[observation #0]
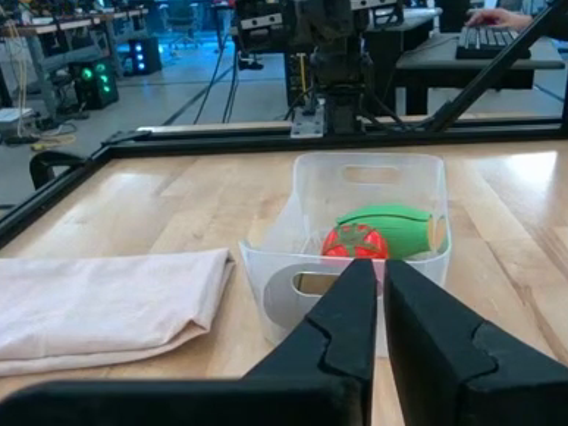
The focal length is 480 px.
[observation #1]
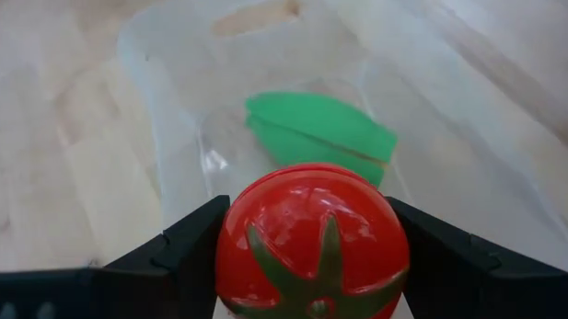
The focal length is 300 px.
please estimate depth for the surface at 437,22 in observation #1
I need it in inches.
9.1
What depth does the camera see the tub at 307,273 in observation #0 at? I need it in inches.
11.8
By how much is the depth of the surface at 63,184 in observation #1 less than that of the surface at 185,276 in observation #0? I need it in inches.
7.5
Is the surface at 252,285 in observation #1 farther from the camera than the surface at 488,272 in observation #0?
No
